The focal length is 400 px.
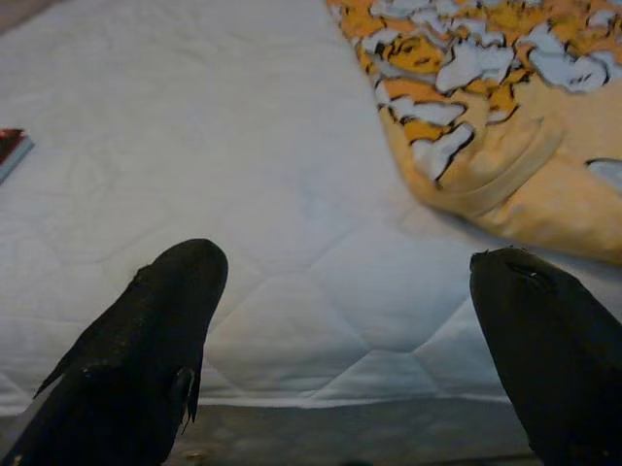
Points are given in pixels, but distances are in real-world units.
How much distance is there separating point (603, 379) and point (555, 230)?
0.327 m

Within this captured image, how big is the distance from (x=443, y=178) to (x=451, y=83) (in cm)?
27.1

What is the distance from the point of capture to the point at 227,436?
40.6 centimetres

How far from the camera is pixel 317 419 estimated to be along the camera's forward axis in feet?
1.294

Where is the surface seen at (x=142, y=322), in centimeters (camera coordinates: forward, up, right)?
(6.4, -1.4, -2.8)

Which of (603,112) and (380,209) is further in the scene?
(603,112)

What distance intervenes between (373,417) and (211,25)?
2.614ft

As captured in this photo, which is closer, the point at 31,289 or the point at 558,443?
the point at 558,443

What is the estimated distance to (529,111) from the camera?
49.7cm

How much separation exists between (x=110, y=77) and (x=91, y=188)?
0.310 metres

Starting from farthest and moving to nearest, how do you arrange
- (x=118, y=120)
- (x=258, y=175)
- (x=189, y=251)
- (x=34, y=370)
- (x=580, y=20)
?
(x=580, y=20)
(x=118, y=120)
(x=258, y=175)
(x=34, y=370)
(x=189, y=251)

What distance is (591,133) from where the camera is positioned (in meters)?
0.448

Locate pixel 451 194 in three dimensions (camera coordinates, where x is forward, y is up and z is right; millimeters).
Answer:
(353, 37, 120)

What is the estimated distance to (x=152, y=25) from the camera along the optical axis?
825 mm

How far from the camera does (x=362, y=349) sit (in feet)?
1.149

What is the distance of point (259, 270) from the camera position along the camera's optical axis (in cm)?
35.9

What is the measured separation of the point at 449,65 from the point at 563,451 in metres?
0.621

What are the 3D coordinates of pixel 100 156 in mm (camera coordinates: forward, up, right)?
(475, 96, -262)

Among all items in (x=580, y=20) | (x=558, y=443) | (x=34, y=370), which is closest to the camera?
(x=558, y=443)

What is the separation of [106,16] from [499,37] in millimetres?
826

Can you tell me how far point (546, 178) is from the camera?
0.365m

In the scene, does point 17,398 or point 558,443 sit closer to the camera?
point 558,443

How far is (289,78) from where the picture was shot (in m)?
0.619
